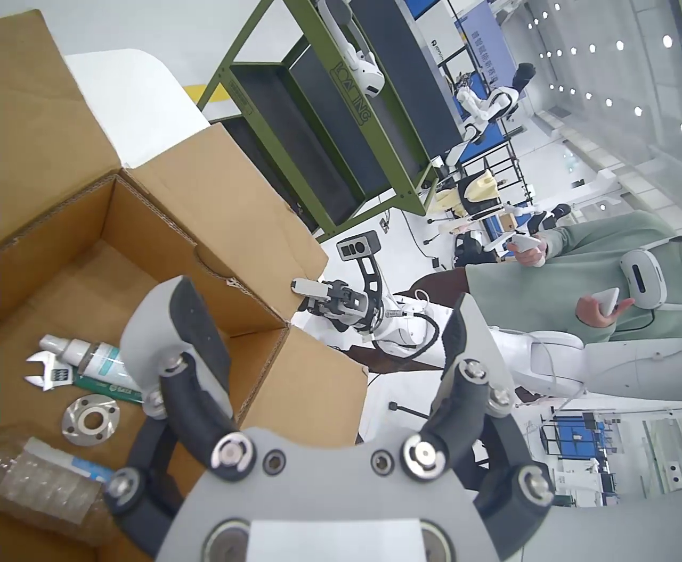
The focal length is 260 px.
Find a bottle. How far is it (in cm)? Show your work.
Location: (98, 362)
Edge pixels: (86, 375), (97, 343)
Span in the image = sqrt((97 - 86)^2 + (375 - 343)^2) = 34 px
True span ≈ 3.7 cm
Depth = focal length * true span / span in the image = 260 * 3.7 / 34 = 28.3 cm
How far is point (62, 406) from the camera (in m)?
0.256
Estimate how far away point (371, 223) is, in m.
2.196
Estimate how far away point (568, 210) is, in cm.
316.0
